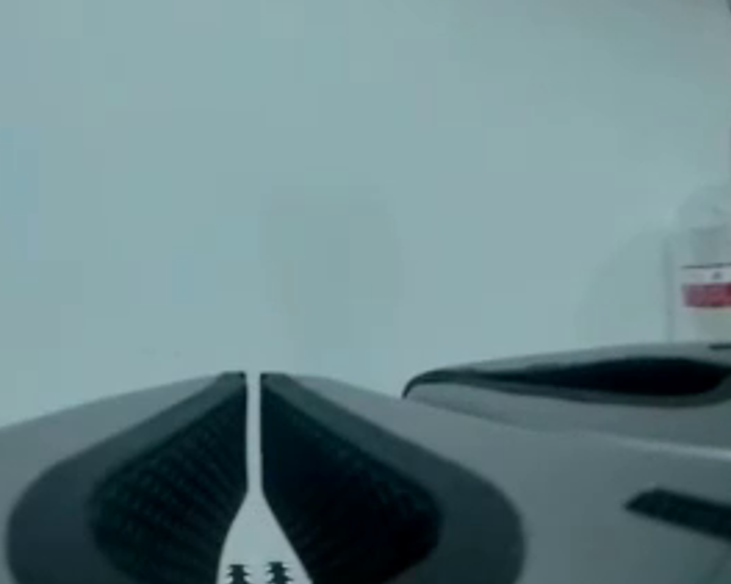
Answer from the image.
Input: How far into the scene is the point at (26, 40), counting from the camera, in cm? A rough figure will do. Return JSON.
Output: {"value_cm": 46}
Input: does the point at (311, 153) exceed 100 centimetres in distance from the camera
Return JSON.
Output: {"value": false}
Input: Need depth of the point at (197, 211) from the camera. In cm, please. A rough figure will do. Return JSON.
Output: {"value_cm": 62}
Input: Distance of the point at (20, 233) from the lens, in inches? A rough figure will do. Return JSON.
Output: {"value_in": 20}
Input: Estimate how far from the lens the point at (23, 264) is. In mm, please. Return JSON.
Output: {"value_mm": 513}
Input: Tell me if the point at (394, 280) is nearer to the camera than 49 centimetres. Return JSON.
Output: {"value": false}
